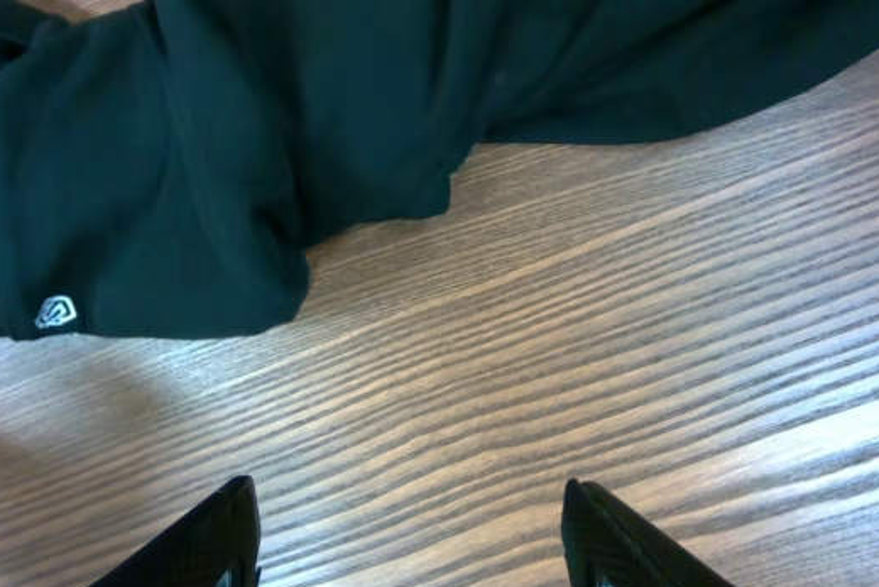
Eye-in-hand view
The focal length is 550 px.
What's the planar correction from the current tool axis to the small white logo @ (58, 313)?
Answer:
Left by 15.4 centimetres; down by 2.8 centimetres.
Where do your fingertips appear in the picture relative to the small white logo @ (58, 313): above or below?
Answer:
Below.
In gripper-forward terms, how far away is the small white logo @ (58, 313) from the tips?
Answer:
Approximately 13.4 centimetres.
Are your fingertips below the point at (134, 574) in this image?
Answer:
No.
